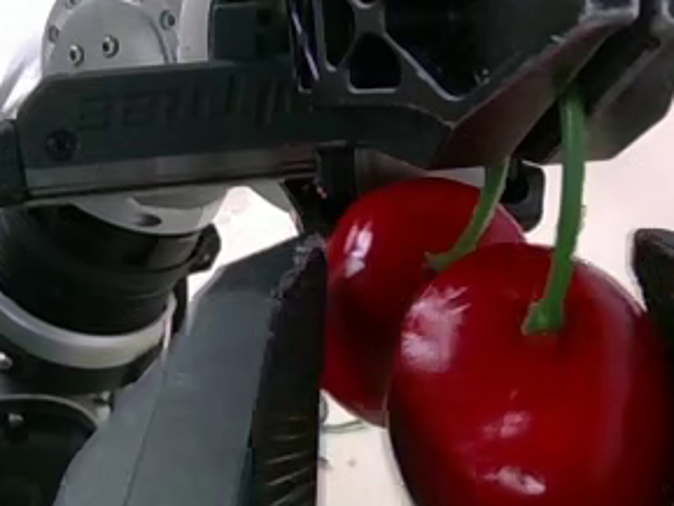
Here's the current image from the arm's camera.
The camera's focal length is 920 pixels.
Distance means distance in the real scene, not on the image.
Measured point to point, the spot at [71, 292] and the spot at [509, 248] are 8 in apart.
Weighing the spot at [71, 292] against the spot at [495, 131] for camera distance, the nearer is the spot at [495, 131].
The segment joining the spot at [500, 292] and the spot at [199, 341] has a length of 1 in.
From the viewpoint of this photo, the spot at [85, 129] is 5 in away.
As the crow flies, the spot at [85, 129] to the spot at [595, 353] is 3 in.
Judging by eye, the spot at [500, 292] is 3 in from the camera.
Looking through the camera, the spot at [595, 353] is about 3 in away.
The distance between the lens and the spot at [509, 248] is 4 in.
